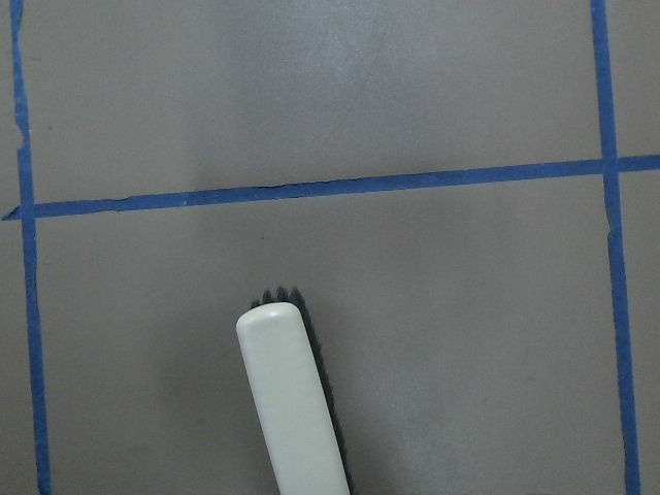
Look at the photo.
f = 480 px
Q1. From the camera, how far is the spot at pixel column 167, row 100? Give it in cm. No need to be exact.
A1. Close to 33 cm.

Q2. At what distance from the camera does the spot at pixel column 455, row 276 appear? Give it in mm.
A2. Somewhere near 320 mm.

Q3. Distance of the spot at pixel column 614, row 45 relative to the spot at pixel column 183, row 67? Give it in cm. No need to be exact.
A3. 29 cm

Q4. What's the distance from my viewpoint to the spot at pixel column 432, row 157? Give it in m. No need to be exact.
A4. The depth is 0.32 m.

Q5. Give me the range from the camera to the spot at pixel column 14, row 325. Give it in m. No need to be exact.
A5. Depth: 0.33 m.

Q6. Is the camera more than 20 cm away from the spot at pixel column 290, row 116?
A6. yes

